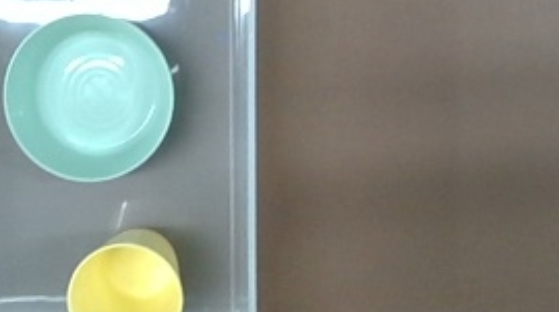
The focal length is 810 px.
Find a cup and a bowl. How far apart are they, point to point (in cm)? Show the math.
Cup: pixel (123, 294), depth ≈ 57.8 cm
Bowl: pixel (90, 96), depth ≈ 61.4 cm
Difference across the image ≈ 14.6 cm
Depth difference = 61.4 − 57.8 = 3.6 cm
Total distance = √(difference across the image² + depth difference²) = √(14.6² + 3.6²) = 15.0 cm
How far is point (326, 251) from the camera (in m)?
0.620
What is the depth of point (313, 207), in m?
0.619
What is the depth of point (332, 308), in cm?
62.3
